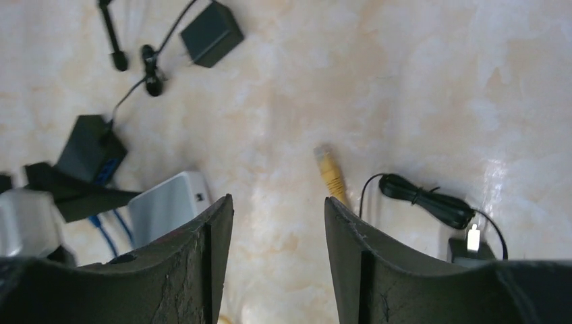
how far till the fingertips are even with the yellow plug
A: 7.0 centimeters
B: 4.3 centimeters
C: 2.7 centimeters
A
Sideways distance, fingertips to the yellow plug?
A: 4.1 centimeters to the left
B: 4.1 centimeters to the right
B
